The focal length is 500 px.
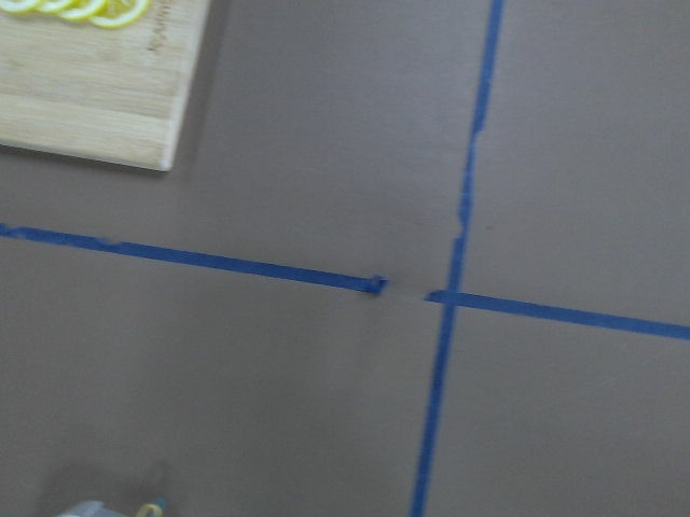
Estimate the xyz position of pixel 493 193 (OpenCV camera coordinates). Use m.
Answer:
(0.113, -0.049, 0.382)

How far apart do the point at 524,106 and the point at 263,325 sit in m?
0.264

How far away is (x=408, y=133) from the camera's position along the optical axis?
1.272 ft

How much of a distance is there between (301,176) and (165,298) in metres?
0.140

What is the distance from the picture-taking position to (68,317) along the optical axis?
1.241 ft

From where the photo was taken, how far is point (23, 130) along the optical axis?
1.244 ft

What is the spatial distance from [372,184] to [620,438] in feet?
0.863

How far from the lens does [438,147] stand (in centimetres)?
38.6

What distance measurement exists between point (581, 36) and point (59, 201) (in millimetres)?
429

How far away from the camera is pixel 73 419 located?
1.219ft

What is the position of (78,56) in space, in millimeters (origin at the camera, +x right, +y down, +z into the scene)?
(-207, -155, 384)

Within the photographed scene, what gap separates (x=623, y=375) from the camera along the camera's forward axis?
1.213 feet

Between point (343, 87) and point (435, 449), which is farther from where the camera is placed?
point (343, 87)

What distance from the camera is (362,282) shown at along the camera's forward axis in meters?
0.378

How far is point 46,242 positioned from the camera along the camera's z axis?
0.383 m

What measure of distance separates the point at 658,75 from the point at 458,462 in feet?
1.103

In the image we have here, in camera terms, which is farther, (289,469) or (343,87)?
(343,87)

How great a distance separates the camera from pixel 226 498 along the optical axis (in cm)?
36.5

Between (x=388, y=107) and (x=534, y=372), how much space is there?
0.230 m

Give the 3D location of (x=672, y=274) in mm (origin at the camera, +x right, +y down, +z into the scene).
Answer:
(246, 13, 376)
